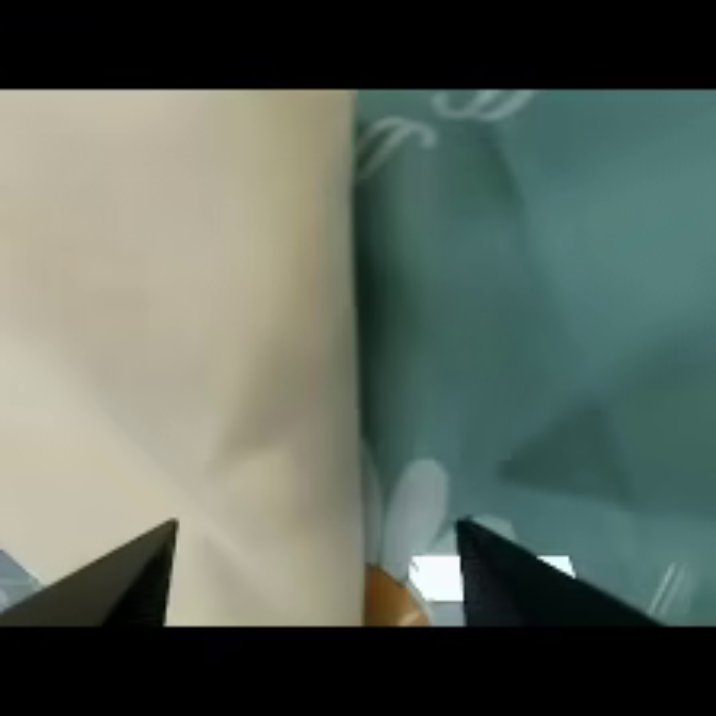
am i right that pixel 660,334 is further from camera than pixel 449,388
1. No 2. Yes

1.

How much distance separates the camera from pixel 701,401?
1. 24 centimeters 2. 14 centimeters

2.

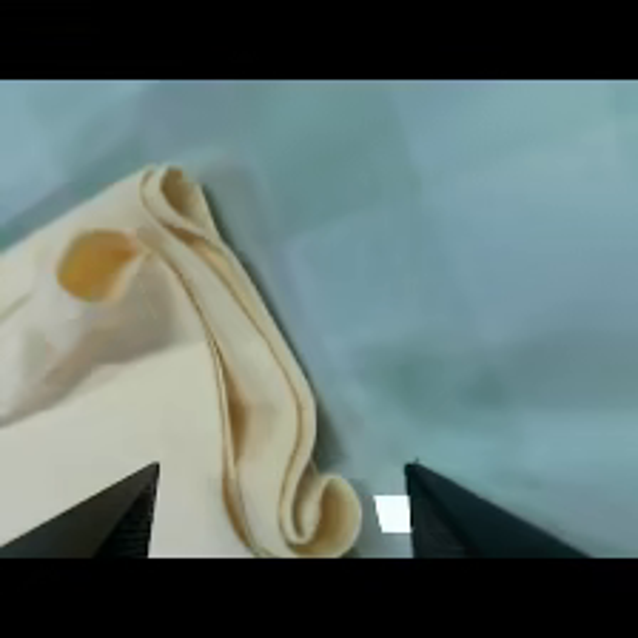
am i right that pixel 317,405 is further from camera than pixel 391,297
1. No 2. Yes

2.

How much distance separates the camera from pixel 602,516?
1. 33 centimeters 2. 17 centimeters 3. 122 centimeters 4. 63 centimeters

2.

